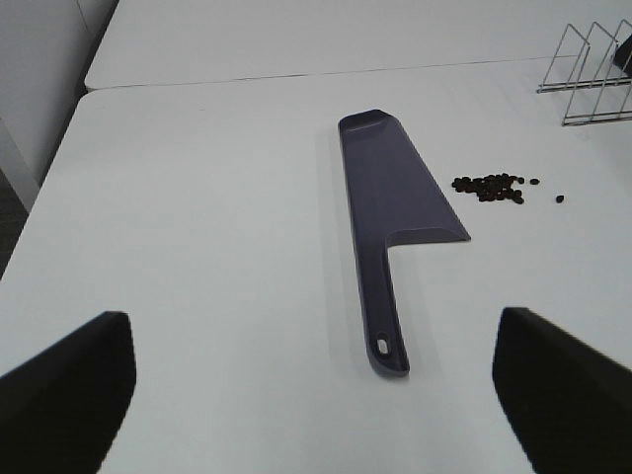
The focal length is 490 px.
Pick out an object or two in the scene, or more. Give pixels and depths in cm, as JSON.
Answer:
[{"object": "beans", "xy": [491, 187], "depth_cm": 53.8}, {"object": "dustpan", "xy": [389, 187], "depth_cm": 53.7}]

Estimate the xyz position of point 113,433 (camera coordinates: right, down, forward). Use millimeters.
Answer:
(-45, 48, 109)

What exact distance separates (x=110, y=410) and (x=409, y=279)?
371mm

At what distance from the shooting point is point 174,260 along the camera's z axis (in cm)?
47.2

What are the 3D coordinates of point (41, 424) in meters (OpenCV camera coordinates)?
(-0.045, 0.035, 0.082)

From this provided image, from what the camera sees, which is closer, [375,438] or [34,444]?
[34,444]

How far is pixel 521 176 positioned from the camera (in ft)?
1.804

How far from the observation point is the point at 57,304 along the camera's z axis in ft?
1.441

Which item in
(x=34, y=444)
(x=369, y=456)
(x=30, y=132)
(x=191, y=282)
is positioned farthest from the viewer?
(x=30, y=132)

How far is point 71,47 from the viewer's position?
76.9cm

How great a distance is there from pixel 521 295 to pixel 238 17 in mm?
624

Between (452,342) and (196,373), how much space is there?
21.1 centimetres

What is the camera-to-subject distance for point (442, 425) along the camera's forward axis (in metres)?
0.359

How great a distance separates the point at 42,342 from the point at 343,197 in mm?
311

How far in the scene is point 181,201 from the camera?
0.525m

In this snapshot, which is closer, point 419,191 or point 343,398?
point 343,398

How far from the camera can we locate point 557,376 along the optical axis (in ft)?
0.312

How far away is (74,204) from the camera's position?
1.715 ft
